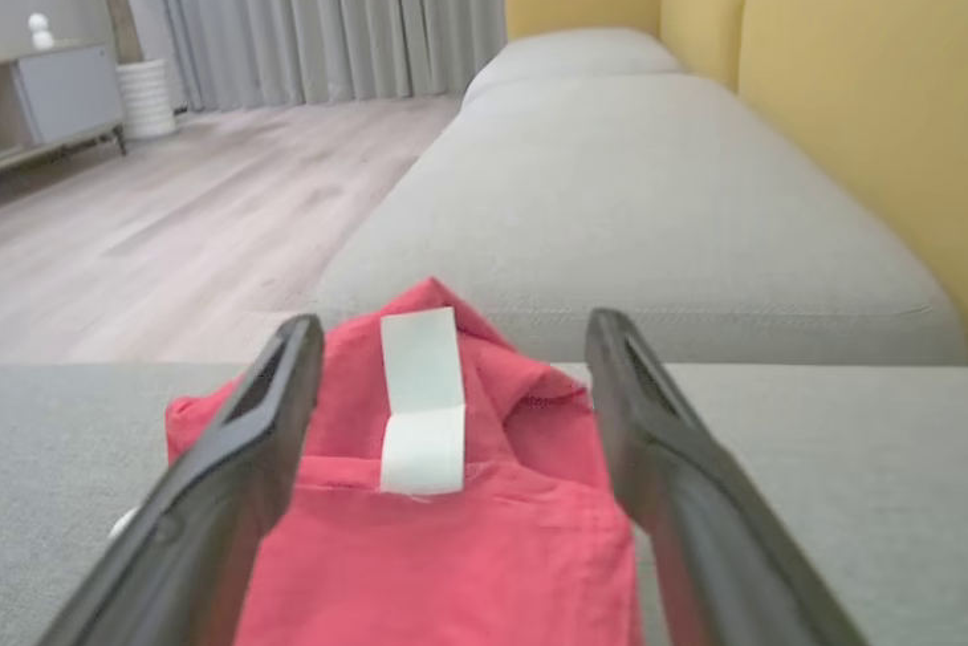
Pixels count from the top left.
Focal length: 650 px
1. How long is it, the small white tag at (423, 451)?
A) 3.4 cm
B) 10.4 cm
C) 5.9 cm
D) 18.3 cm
C)
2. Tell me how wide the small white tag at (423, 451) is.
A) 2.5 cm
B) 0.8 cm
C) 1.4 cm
A)
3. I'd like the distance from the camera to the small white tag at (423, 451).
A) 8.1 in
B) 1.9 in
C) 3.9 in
A)
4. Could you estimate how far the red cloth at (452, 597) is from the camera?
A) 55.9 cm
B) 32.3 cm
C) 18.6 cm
C)
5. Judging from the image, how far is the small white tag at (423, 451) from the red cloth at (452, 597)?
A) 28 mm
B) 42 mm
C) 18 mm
B)
